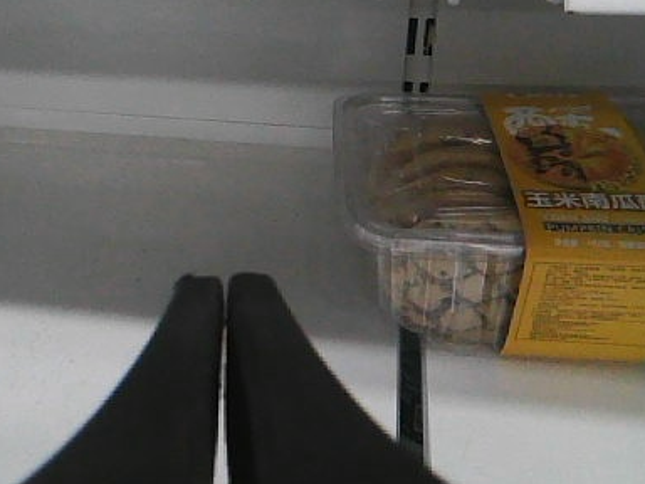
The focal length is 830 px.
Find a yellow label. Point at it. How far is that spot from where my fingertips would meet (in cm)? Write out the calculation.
Where the fingertips would meet: at (229, 337), depth ≈ 12.0 cm
Yellow label: at (610, 239), depth ≈ 39.1 cm
Ahead = object depth - fingertip depth = 39.1 - 12.0 = 27.1 cm
Right of the fingertips ≈ 17.8 cm
Down from the fingertips ≈ 2.1 cm
Total distance = sqrt(ahead^2 + right^2 + down^2) = sqrt(27.1^2 + 17.8^2 + 2.1^2) = 32.5 cm
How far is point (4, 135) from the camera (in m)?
0.689
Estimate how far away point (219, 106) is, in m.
0.647
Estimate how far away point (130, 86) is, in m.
0.654
